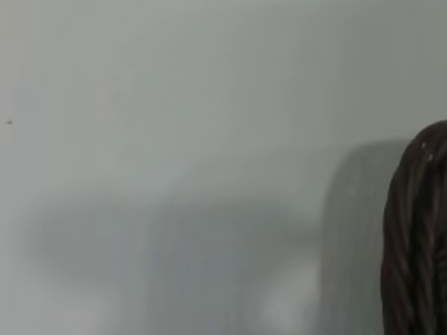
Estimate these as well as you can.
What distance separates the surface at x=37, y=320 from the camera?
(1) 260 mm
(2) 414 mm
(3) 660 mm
(2) 414 mm

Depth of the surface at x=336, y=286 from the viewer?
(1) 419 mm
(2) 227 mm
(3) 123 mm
(1) 419 mm

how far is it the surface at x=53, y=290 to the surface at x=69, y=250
16 mm.

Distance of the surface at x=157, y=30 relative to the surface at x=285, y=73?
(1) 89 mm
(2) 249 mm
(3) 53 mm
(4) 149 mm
(3) 53 mm

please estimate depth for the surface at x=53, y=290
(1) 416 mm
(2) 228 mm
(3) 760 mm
(1) 416 mm

